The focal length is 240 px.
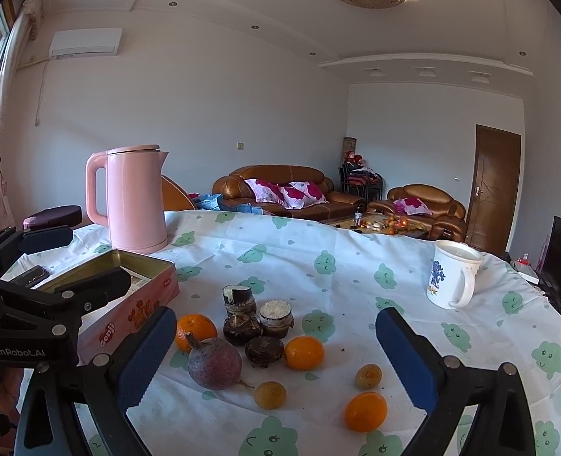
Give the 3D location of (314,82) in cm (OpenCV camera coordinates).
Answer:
(60.1, -254.7, 366.8)

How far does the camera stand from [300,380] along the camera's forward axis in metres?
0.201

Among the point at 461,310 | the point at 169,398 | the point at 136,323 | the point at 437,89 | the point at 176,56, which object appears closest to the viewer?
the point at 169,398

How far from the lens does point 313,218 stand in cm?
276.2

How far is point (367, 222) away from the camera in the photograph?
6.969 ft

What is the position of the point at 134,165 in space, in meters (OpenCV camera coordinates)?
(-0.289, -0.129, 0.409)

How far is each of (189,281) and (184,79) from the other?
2787 millimetres

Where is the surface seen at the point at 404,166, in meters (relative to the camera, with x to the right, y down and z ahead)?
(2.230, -1.127, 3.856)

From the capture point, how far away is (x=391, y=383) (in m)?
0.191

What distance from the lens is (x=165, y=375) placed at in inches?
7.24

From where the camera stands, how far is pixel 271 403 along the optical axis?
6.30 inches

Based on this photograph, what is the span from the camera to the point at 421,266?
421mm

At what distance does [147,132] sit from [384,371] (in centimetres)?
274.7

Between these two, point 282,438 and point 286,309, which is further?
point 286,309

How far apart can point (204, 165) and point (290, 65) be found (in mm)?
2197

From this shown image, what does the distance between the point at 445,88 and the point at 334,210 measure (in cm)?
319.2

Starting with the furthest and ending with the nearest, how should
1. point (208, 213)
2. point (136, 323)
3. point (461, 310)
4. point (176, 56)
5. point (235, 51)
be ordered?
point (235, 51)
point (176, 56)
point (208, 213)
point (461, 310)
point (136, 323)

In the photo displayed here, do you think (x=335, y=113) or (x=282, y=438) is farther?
(x=335, y=113)

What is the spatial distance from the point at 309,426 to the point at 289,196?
9.027 feet

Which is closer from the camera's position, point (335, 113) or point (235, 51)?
point (235, 51)

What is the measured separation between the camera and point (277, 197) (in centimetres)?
266.1

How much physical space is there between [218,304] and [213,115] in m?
2.865

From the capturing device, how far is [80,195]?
1.787 meters
